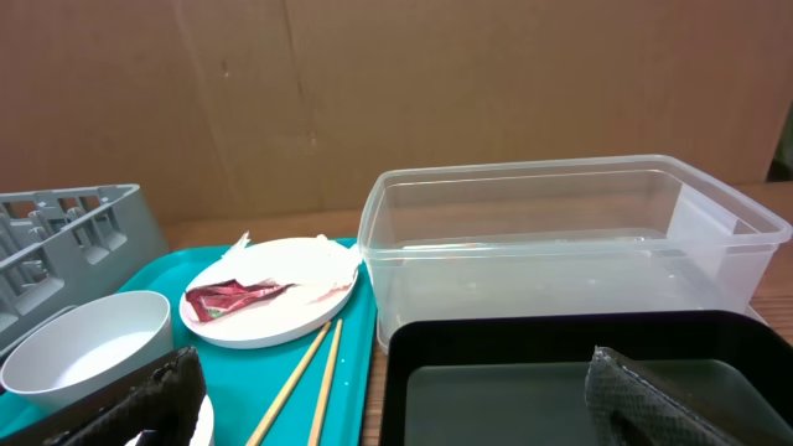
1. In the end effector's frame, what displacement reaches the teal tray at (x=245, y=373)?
Left by 12.6 centimetres, down by 18.7 centimetres and forward by 18.2 centimetres
